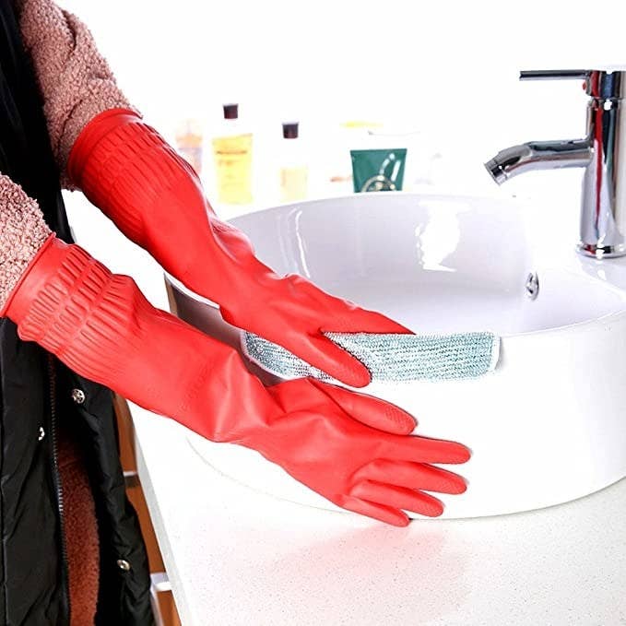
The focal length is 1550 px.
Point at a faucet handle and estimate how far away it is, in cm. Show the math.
Position in the image: (554, 74)
Endpoints: (519, 75), (591, 72)
Apparent size = √((591 − 519)² + (75 − 72)²) = 72 px
Physical size ≈ 7.1 cm
Distance from the camera = focal length × physical size / apparent size = 1550 × 7.1 / 72 = 152.8 cm
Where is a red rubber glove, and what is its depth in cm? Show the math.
Position in the image: (208, 244)
Endpoints: (78, 136), (369, 377)
Apparent size = √((369 − 78)² + (377 − 136)²) = 378 px
Physical size ≈ 34.1 cm
Distance from the camera = focal length × physical size / apparent size = 1550 × 34.1 / 378 = 139.8 cm
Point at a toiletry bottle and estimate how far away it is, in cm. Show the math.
Position in the image: (233, 159)
Endpoints: (230, 104), (235, 204)
Apparent size = √((235 − 230)² + (204 − 104)²) = 100 px
Physical size ≈ 13.1 cm
Distance from the camera = focal length × physical size / apparent size = 1550 × 13.1 / 100 = 203.1 cm
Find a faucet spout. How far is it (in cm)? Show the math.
Position in the image: (538, 158)
Endpoints: (485, 167), (591, 148)
Apparent size = √((591 − 485)² + (167 − 148)²) = 108 px
Physical size ≈ 10.9 cm
Distance from the camera = focal length × physical size / apparent size = 1550 × 10.9 / 108 = 156.4 cm
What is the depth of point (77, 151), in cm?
146.9
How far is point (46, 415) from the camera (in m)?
1.412
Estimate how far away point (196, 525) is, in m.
1.323
